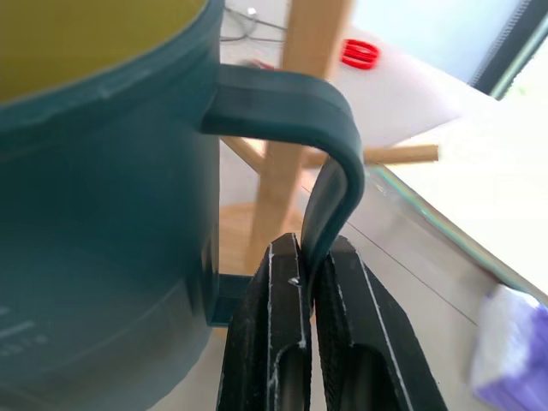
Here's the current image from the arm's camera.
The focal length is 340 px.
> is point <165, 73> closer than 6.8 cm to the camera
Yes.
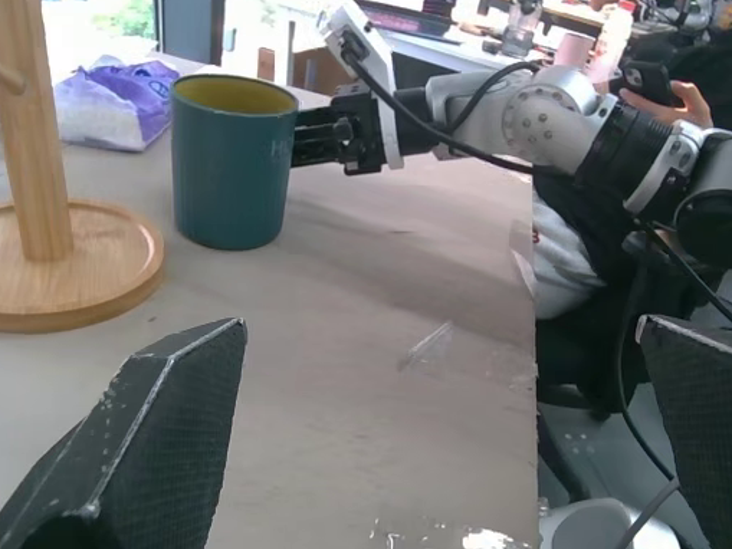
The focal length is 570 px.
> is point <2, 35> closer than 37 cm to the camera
Yes.
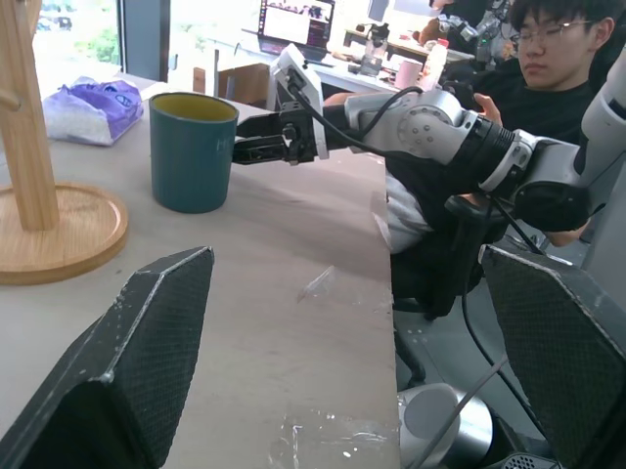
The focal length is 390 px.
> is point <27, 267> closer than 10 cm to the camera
No.
